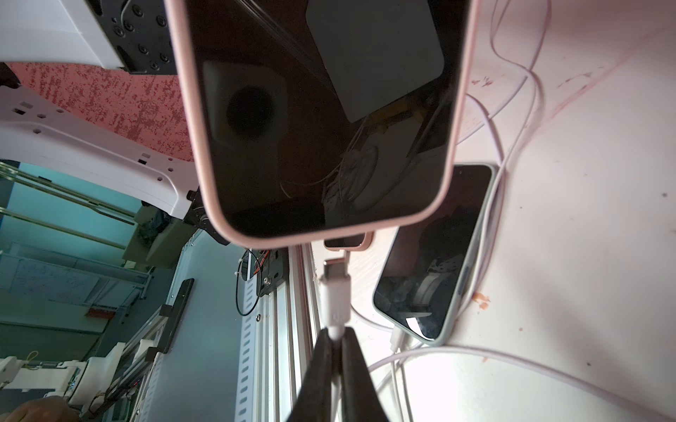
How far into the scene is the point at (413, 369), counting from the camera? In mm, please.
188
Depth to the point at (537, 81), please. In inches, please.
8.4
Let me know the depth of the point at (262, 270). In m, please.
0.393
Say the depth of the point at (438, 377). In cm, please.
17.4
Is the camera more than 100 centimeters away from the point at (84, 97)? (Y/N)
N
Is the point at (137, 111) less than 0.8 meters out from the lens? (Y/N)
Y
